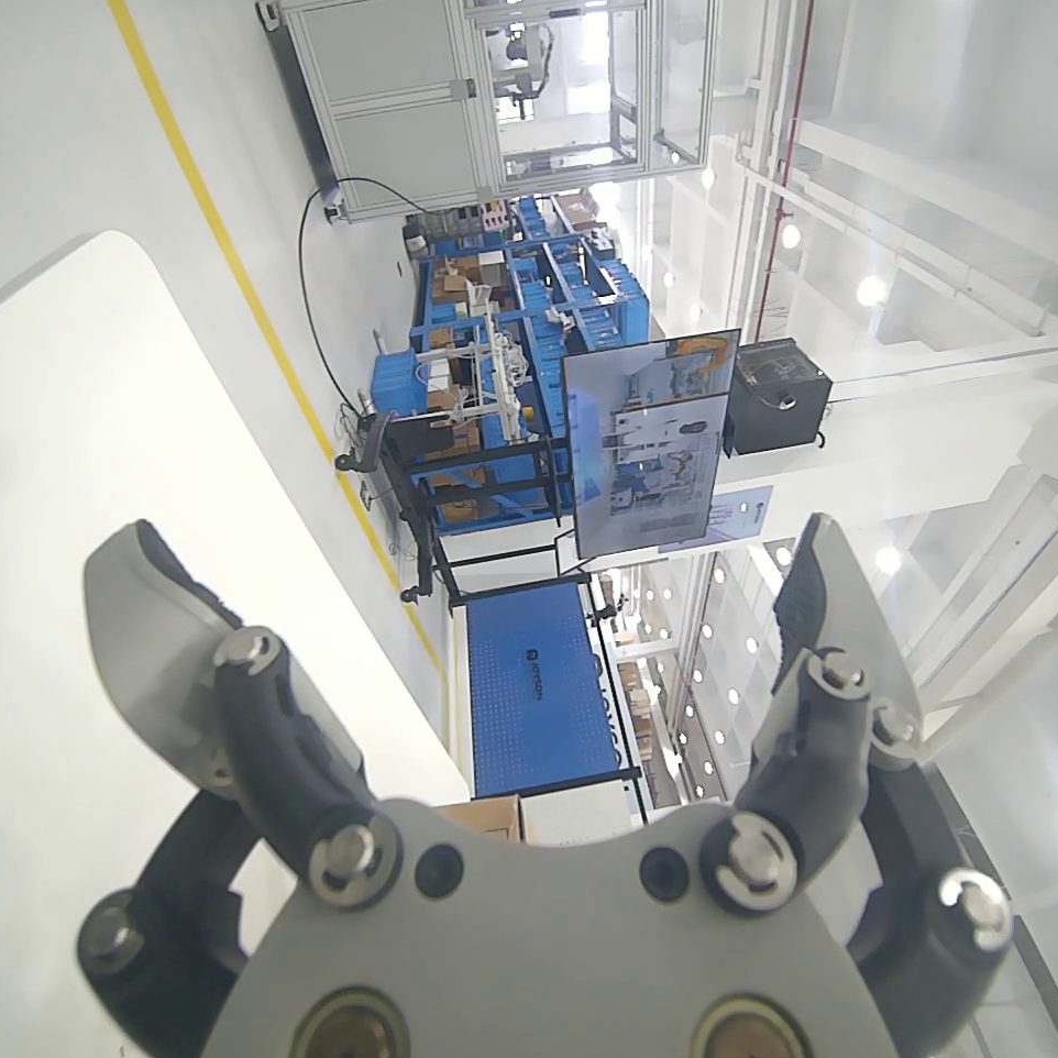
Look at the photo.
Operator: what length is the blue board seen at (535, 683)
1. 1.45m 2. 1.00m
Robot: 1
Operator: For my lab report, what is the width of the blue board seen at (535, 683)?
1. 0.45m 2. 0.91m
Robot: 2
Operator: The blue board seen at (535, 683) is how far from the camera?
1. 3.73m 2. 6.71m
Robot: 1
